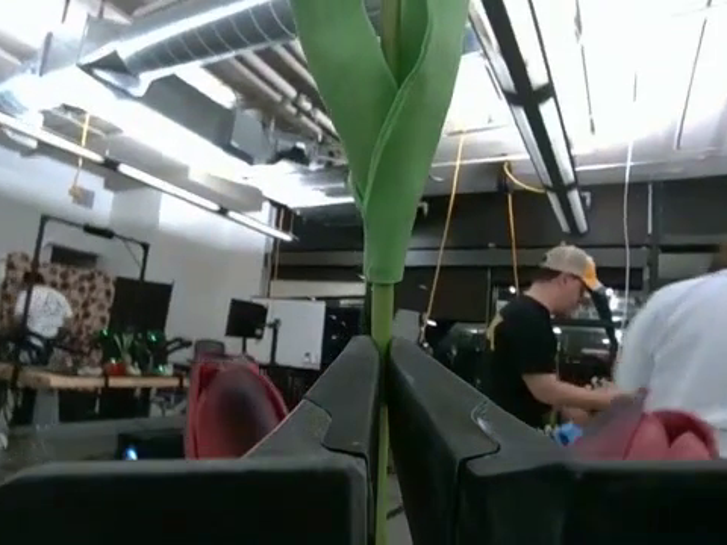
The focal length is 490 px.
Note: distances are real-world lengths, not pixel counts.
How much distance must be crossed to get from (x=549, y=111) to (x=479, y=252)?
7.015 ft

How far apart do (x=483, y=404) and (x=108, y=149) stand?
16.761 ft

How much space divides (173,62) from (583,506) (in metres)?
3.210

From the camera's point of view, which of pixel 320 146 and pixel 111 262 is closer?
pixel 320 146

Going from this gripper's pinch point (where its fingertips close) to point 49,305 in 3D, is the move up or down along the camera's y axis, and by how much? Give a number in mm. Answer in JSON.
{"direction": "down", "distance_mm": 214}

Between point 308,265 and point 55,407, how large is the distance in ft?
10.867

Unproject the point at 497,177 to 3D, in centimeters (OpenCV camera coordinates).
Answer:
(134.6, -95.7, 505.2)

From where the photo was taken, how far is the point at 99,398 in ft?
10.119

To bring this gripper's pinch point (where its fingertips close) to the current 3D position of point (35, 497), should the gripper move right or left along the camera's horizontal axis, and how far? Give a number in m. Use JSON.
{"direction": "left", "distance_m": 0.028}

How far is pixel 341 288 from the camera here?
558.8cm

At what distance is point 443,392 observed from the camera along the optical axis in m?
0.078

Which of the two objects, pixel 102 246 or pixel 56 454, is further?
pixel 102 246

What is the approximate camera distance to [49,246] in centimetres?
453.5

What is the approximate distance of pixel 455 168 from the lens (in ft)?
16.383

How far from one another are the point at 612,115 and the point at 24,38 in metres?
4.273

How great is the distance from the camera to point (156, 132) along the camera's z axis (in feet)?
12.478

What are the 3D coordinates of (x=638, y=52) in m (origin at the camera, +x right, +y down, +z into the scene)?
(1.730, -1.392, 3.183)

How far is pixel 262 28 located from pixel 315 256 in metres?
3.526

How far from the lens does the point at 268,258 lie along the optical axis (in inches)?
231.39

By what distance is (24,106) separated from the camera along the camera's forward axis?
351.8 cm

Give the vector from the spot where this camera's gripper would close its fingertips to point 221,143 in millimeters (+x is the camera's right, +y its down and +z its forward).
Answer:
(-1136, -1051, 3744)

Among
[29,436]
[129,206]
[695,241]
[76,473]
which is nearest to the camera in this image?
[76,473]

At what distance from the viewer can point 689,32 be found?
118.57 inches

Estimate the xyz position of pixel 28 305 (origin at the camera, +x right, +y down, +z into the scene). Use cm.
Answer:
(-234.7, 22.7, 327.5)

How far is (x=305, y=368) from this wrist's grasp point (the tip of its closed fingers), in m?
5.519

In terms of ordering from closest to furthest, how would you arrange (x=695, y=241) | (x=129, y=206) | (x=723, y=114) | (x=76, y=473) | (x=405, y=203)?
(x=76, y=473), (x=405, y=203), (x=723, y=114), (x=695, y=241), (x=129, y=206)

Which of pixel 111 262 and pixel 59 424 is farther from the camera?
pixel 111 262
